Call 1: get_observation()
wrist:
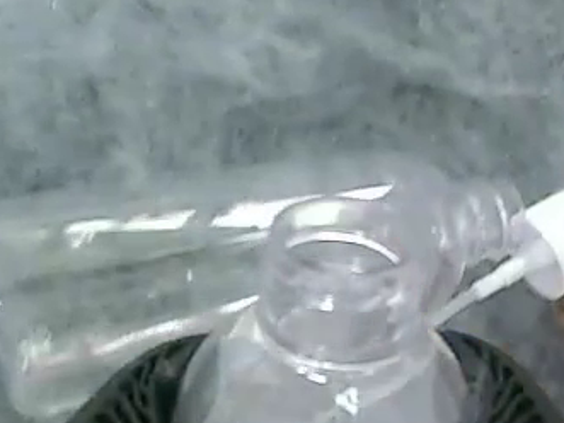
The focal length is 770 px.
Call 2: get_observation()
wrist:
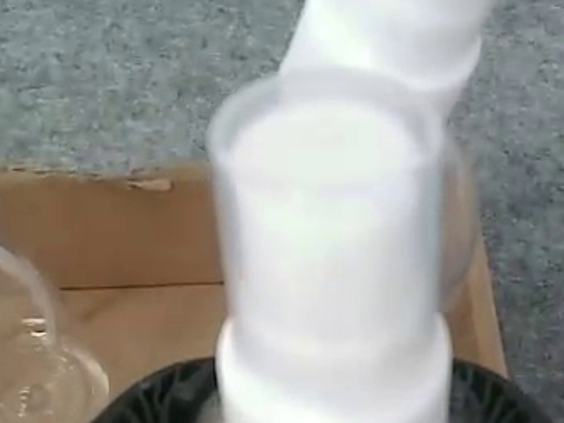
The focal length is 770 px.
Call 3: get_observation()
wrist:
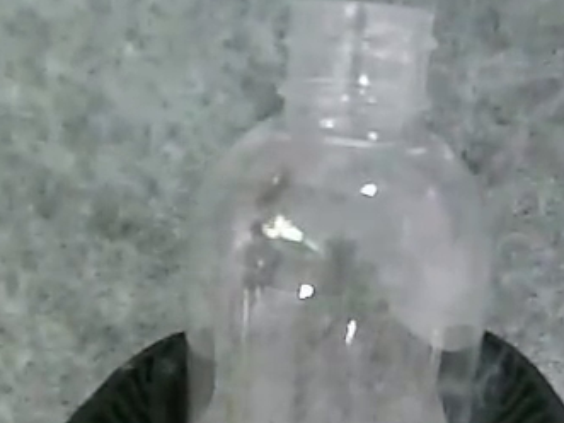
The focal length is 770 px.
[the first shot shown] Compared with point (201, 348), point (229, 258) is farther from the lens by 4.3 cm.
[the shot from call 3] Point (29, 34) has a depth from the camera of 11.2 cm.
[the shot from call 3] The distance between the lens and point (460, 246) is 11.9 cm.
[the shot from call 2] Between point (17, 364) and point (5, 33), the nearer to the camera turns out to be point (17, 364).
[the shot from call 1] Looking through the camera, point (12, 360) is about 17.3 cm away.
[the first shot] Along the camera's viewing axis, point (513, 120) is 19.7 cm out.
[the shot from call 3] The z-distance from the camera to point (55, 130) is 11.6 cm.
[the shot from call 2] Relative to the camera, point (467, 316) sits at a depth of 16.8 cm.
